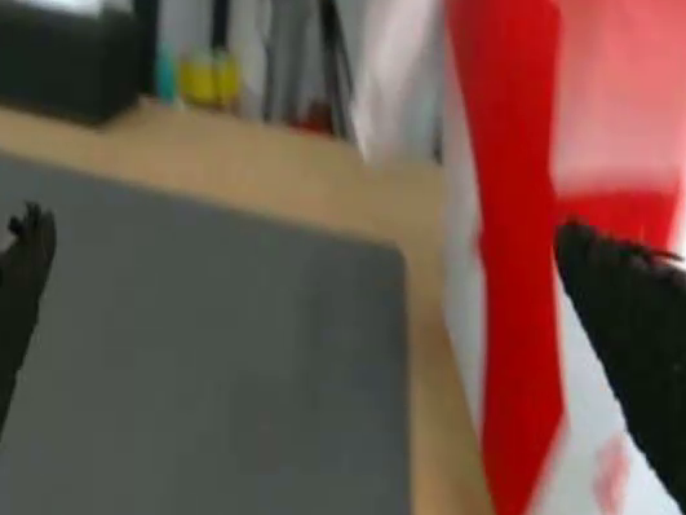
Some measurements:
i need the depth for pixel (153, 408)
Roughly 35.7 centimeters.

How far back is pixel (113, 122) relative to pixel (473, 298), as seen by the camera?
The gap is 42.2 centimeters.

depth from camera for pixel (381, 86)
The camera is 30.1 centimeters from pixel (381, 86).

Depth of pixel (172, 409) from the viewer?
I'd estimate 35.9 centimeters.

